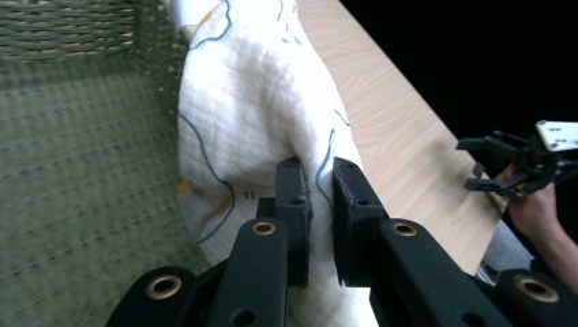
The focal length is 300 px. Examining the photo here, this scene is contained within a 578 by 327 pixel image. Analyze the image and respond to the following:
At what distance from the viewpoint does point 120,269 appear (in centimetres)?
23.5

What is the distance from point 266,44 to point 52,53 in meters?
0.29

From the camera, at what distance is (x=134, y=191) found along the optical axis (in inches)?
10.53

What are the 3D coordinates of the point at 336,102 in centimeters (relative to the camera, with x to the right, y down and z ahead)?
(1.8, -2.3, 11.3)

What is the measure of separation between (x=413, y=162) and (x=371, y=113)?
0.11 m

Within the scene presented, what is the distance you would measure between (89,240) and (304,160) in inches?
8.76

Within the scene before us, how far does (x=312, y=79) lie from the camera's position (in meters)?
0.11

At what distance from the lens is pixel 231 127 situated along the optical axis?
11.5 centimetres

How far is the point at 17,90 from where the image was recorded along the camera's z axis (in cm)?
26.4

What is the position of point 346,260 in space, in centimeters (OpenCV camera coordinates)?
(1.6, 2.6, 7.9)

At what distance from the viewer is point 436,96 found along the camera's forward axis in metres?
0.83

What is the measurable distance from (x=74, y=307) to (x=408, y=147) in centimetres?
48.7

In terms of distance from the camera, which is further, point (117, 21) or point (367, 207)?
point (117, 21)

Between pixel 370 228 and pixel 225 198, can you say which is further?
pixel 225 198

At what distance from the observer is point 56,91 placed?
27.9cm

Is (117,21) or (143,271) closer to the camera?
(143,271)

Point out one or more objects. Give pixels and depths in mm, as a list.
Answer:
- cloth (259, 102): 112 mm

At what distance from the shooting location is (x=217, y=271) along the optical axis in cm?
6.5
